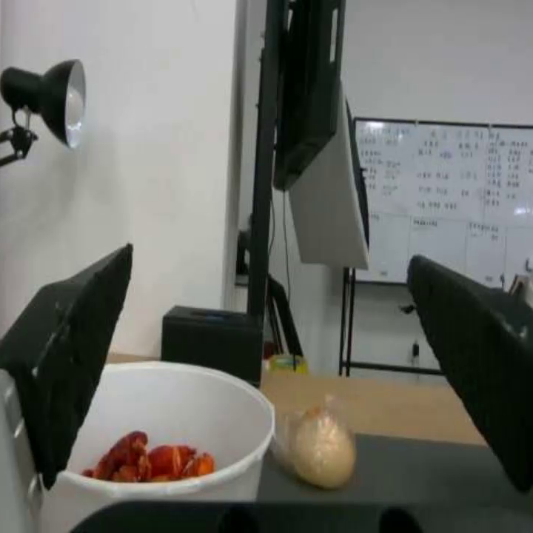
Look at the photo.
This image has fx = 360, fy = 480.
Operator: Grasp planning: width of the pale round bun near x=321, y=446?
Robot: 7.8 cm
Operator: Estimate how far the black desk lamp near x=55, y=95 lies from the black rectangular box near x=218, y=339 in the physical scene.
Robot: 44.8 cm
